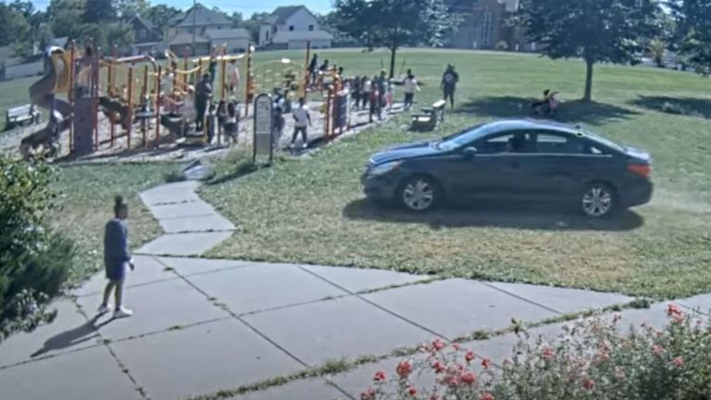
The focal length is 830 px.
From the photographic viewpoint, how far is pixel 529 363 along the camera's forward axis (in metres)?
5.12

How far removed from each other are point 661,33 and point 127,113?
73.2 ft

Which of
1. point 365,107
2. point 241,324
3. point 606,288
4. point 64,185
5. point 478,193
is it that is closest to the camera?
point 241,324

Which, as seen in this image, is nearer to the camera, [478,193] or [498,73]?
[478,193]

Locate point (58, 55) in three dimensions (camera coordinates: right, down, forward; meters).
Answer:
(-8.26, -4.03, 23.00)

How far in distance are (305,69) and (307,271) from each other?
20.7 meters

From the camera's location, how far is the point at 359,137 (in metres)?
21.5

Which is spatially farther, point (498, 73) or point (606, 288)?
point (498, 73)

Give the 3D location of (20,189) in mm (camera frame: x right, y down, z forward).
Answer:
(-3189, -101, 7871)

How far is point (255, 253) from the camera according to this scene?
10648 millimetres

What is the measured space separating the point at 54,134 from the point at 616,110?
64.8ft

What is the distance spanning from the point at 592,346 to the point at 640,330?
6.73 feet

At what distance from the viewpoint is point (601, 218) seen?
13.0m

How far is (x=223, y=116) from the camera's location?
21.7m

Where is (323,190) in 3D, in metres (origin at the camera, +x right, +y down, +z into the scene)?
(-0.58, -0.18, 15.03)

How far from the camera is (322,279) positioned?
373 inches

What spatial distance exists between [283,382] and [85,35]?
202ft

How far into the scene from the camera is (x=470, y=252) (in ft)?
35.0

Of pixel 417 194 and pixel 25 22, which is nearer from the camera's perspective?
pixel 417 194

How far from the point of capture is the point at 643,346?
17.5 ft

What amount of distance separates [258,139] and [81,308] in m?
9.85

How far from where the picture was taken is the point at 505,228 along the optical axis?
12172mm

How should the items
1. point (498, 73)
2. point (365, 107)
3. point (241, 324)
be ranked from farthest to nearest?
point (498, 73) > point (365, 107) > point (241, 324)
